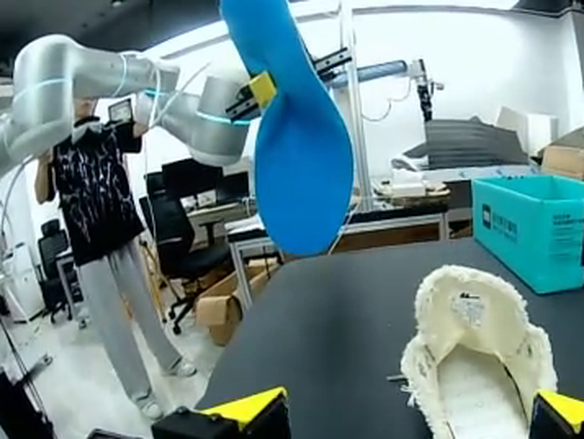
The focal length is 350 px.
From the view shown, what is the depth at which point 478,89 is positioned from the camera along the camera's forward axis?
3.05m

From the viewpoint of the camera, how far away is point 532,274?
0.42m

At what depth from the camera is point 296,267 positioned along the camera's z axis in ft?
2.54

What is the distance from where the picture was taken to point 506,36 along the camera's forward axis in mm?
2889

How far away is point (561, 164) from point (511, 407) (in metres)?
1.78

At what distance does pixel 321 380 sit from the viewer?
0.35 m

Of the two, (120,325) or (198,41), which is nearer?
(120,325)

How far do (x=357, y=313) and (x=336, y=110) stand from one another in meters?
0.34

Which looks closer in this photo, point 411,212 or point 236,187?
point 411,212

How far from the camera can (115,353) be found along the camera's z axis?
57.99 inches

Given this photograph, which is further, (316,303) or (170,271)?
(170,271)

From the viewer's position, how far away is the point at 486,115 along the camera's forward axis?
306.1 cm

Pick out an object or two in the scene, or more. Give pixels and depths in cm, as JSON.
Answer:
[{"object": "table", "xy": [352, 320], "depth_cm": 47.5}, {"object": "shoebox", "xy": [563, 230], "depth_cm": 37.4}, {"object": "insole", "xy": [288, 123], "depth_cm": 26.3}, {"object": "sneaker", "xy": [481, 418], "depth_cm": 20.1}]

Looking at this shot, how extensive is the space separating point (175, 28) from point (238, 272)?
9.827 feet

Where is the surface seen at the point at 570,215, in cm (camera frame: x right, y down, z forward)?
(38.2, -1.7, 36.7)

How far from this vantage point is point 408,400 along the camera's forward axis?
0.918 ft

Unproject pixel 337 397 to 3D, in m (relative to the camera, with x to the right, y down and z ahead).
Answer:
(0.038, 0.177, 0.313)

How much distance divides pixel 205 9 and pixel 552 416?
12.415ft
